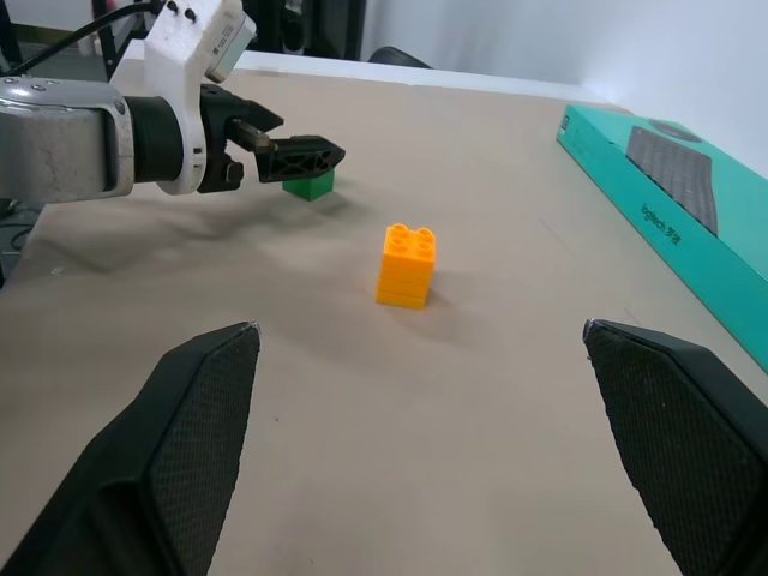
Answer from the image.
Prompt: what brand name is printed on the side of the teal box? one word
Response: Logitech

Prompt: How long does the yellow cube at (406, 267) measure from end to end? No need to be exact. Answer in a sentence.
Response: I'd guess 5 cm.

Prompt: How wide is the yellow cube at (406, 267), so I know how far to open the claw? No need to be exact. Tell me briefly.
Response: About 3 cm.

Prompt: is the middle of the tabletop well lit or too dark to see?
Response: well lit

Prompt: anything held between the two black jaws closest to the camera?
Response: no, nothing

Prompt: Along the viewing direction, how far away is the green cube at (309, 184)? No need to be exact. Tell me briefly.
Response: Around 37 cm.

